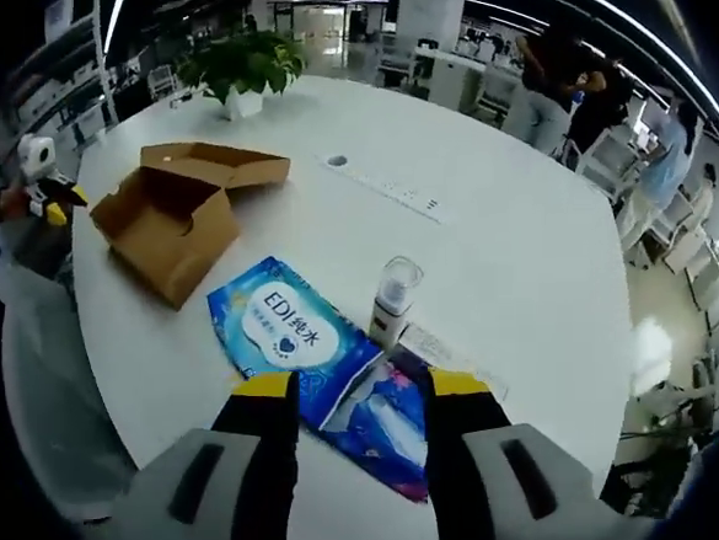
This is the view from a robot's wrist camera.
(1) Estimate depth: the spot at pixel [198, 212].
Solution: 267 mm from the camera.
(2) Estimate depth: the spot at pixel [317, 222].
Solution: 386 mm from the camera.
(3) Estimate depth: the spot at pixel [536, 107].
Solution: 1271 mm from the camera.
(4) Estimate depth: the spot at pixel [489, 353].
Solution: 272 mm from the camera.
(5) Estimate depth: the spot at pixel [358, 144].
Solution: 537 mm from the camera.
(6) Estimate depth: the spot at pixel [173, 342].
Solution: 259 mm from the camera.
